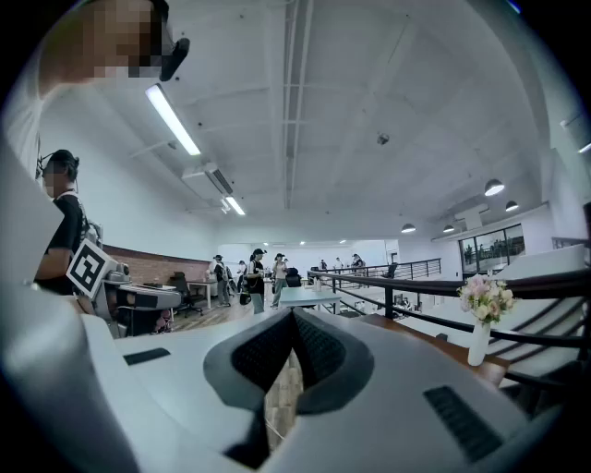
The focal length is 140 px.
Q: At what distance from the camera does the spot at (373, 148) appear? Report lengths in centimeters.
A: 236.4cm.
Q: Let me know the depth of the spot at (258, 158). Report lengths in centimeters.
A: 261.0cm.
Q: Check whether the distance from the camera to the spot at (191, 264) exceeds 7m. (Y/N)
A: N.
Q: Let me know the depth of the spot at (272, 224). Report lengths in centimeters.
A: 487.1cm.
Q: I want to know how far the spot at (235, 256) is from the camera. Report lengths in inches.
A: 198.6in.
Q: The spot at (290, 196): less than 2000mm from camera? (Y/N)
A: N.
